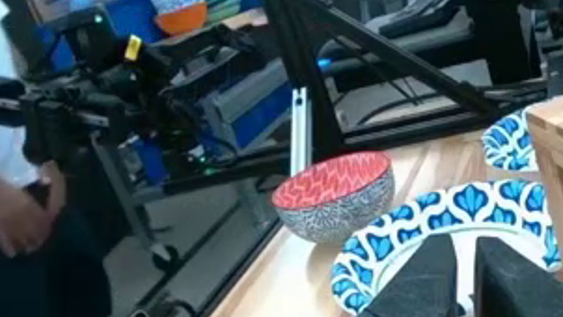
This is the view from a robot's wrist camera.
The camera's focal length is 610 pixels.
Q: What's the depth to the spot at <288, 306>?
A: The camera is 0.533m from the spot at <288, 306>.
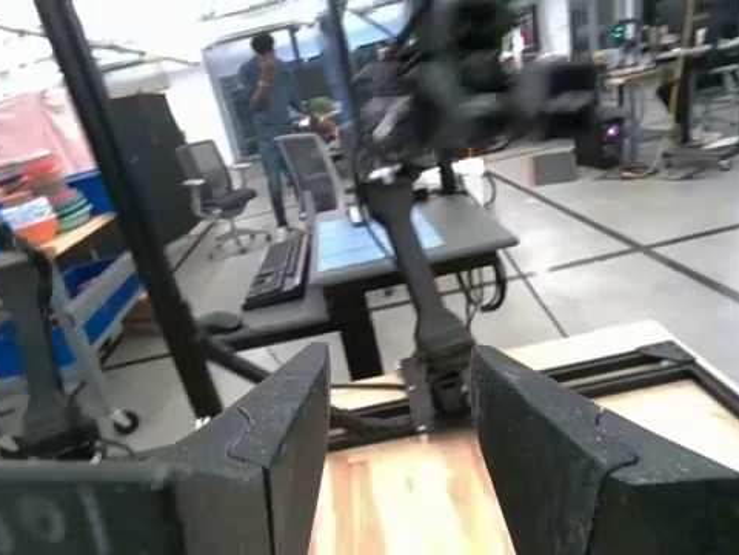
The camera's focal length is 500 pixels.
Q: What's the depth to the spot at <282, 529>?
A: The camera is 0.067m from the spot at <282, 529>.
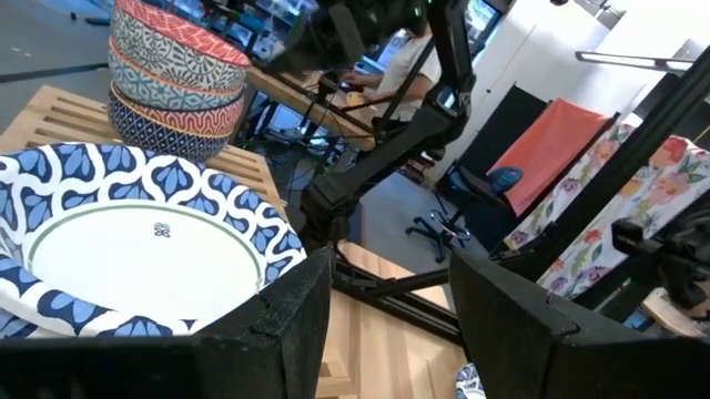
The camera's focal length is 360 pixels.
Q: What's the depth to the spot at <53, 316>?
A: The camera is 0.139m from the spot at <53, 316>.
